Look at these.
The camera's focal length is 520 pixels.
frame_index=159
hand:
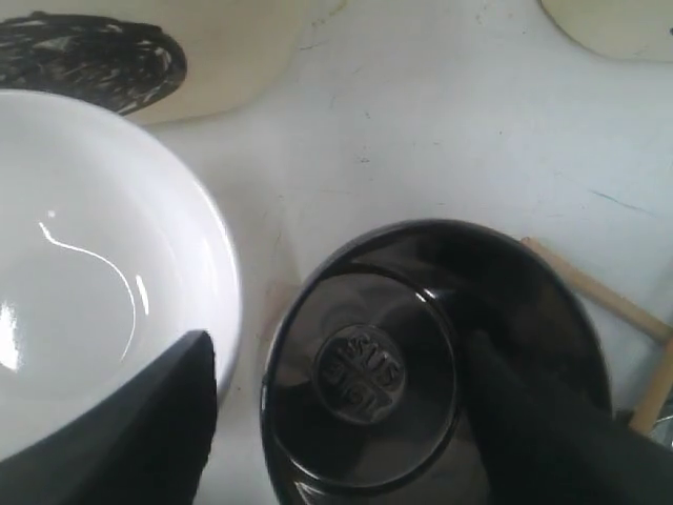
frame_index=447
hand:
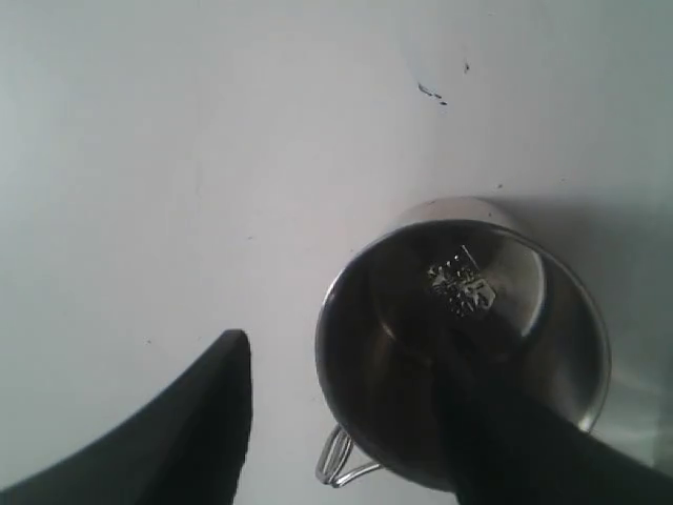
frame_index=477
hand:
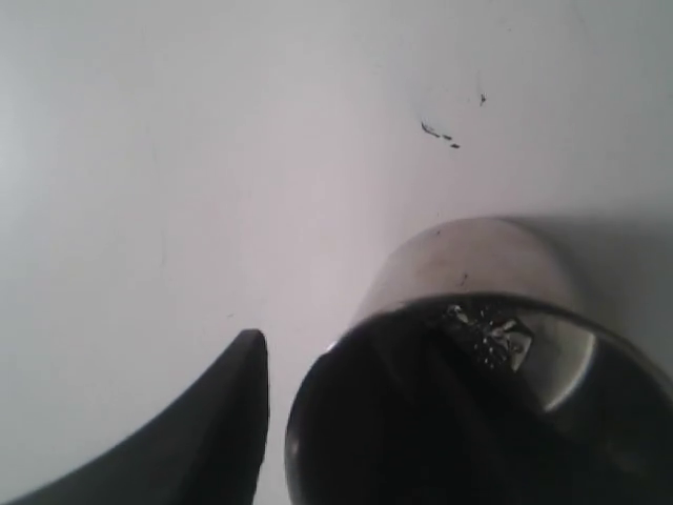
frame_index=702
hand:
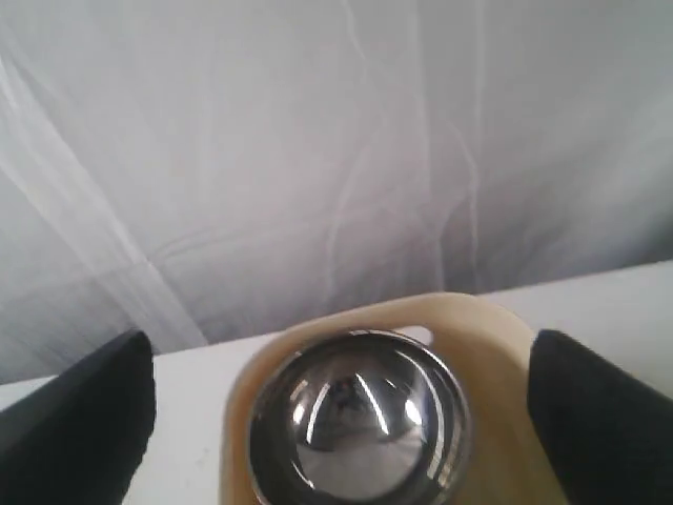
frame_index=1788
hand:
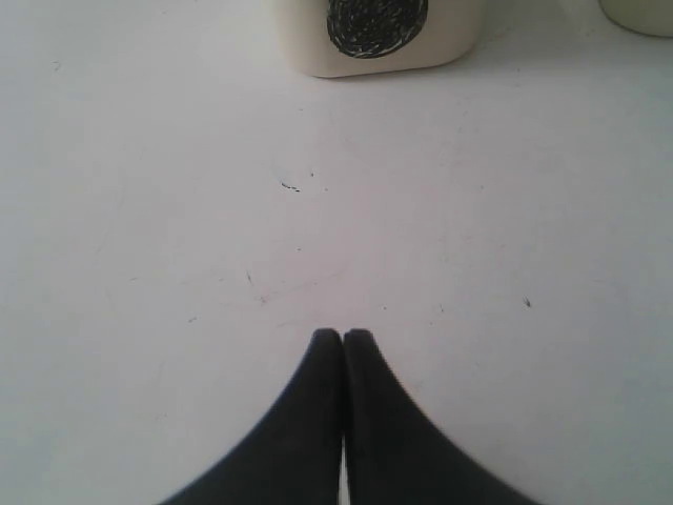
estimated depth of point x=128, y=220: 30 cm
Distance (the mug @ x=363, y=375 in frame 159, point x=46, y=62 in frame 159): 14 cm
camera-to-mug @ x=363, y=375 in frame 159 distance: 19 cm
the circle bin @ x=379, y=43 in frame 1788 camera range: 34 cm
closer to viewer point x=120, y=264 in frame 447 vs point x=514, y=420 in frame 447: point x=514, y=420 in frame 447
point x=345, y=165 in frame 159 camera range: 21 cm
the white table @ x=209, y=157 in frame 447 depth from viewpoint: 24 cm
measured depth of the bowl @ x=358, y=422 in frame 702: 30 cm
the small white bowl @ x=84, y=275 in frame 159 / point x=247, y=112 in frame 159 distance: 9 cm
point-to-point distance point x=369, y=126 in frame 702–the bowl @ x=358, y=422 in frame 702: 22 cm
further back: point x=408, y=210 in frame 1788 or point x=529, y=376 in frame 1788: point x=408, y=210 in frame 1788
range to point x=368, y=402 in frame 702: 30 cm
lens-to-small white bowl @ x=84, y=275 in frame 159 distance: 18 cm
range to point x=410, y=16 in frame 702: 35 cm
